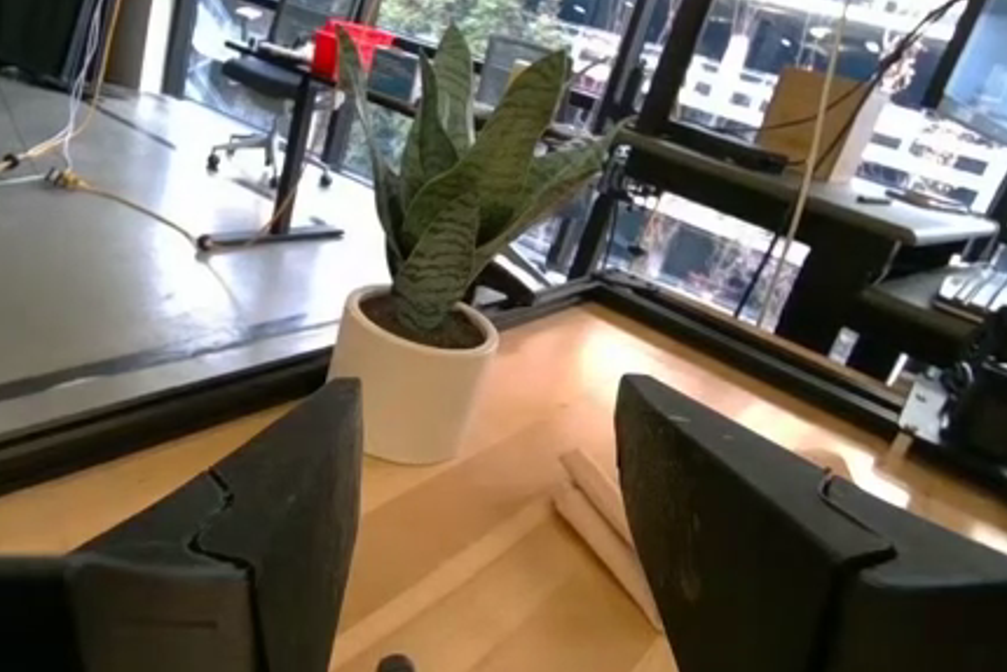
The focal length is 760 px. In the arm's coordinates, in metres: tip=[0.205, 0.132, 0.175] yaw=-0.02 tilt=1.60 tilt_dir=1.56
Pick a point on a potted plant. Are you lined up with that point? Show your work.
Potted plant: at (476, 188)
Going straight down, the gripper lands: below the picture
Error right in the picture ≈ 0.031 m
Error up in the picture ≈ 0.308 m
Picture right, in the arm's axes = (cos(yaw), sin(yaw)) = (cos(-0.02), sin(-0.02)) = (1.000, -0.020)
Picture up, in the arm's axes = (-sin(yaw), cos(yaw)) = (0.020, 1.000)
Move = error right × picture right + error up × picture up = 0.031 × (1.000, -0.020) + 0.308 × (0.020, 1.000) = (0.037, 0.307) m
Target = tip + move = (0.205, 0.132) + (0.037, 0.307) = (0.242, 0.439) m
Length of the move = √(0.037² + 0.307²) = 0.309 m
Lined up (within 0.02 m)? 0.309 ≥ 0.02, so no
